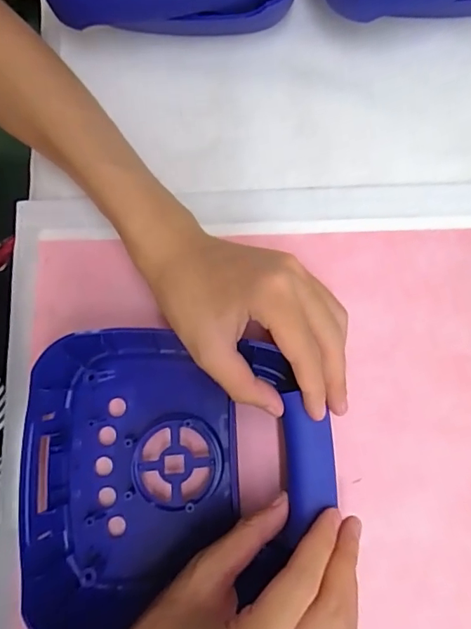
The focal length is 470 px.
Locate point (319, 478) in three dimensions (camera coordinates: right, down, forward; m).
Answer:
(0.049, 0.090, 0.279)

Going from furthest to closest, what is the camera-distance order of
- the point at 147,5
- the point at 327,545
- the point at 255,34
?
1. the point at 255,34
2. the point at 147,5
3. the point at 327,545

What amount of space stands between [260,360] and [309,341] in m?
0.040

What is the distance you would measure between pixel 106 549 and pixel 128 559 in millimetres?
15

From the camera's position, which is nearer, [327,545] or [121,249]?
[327,545]

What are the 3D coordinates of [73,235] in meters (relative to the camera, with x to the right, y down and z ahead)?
(-0.114, -0.059, 0.338)

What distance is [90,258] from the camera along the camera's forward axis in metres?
0.337

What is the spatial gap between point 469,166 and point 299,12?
6.82 inches

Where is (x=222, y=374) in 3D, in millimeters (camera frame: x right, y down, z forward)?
(-6, 31, 269)

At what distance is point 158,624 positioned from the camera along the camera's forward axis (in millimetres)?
256

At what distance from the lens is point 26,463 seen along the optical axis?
0.309 metres

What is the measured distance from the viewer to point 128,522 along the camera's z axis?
32.6 centimetres

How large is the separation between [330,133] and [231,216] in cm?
9.5

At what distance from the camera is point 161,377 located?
330mm

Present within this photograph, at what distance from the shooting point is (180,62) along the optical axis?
343 millimetres

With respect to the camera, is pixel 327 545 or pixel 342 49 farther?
pixel 342 49

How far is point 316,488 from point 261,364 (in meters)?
0.075

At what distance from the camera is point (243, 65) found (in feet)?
1.097

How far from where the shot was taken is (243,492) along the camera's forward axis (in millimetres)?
320

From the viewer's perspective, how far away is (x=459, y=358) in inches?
12.19

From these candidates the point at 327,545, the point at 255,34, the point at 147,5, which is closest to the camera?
the point at 327,545

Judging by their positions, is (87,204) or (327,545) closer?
(327,545)

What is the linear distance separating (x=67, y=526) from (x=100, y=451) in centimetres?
4.8
